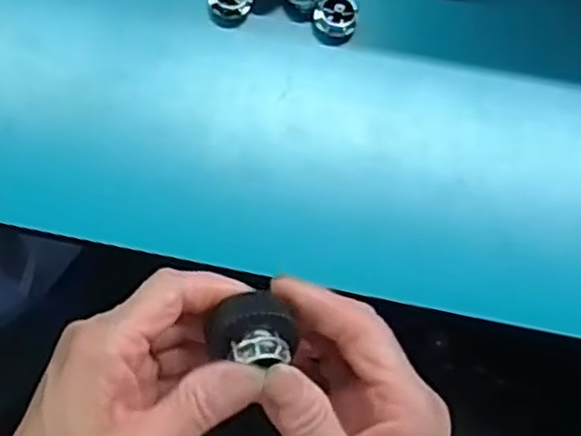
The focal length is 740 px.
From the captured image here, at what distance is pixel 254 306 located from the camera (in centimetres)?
31.3

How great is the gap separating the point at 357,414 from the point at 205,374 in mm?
82

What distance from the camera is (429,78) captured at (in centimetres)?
44.8

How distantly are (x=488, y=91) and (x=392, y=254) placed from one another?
119 millimetres

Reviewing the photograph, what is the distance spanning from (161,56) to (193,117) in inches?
1.72

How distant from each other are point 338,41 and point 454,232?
128mm

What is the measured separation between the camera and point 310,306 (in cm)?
31.9

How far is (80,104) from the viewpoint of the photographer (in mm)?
418

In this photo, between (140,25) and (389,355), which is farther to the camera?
(140,25)

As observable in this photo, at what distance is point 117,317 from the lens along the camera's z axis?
0.929 feet

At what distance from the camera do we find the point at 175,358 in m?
0.327

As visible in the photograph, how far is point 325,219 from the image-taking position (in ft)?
1.356

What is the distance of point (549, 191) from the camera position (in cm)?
43.8

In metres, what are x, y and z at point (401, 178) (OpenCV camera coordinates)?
(0.059, -0.023, 0.424)

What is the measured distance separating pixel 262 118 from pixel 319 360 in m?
0.143

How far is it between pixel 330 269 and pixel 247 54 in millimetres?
136

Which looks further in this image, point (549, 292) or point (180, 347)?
point (549, 292)

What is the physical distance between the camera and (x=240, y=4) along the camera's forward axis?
43.1 cm

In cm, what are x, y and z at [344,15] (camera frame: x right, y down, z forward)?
(3.1, -11.9, 43.8)

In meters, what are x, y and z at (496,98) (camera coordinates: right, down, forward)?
(0.116, -0.070, 0.451)
